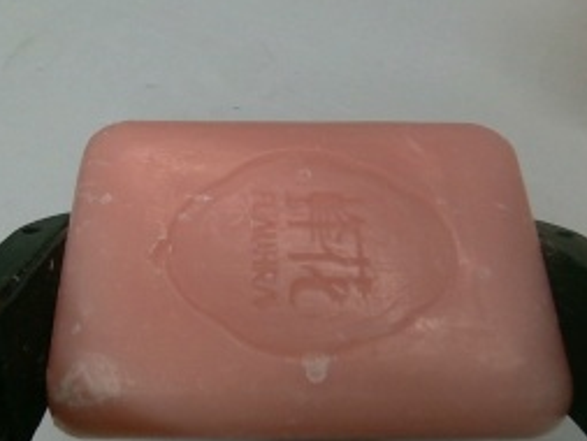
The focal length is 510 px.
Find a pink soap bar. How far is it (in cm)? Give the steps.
Pixel: (305, 286)
Endpoints: (63, 280), (546, 280)
Size in the image = 546 - 63 = 483 px
True size ~ 7.6 cm
Distance = focal length * true size / size in the image = 510 * 7.6 / 483 = 8.0 cm
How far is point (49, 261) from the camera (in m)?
0.082
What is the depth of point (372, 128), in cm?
9.0
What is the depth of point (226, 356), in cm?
7.1
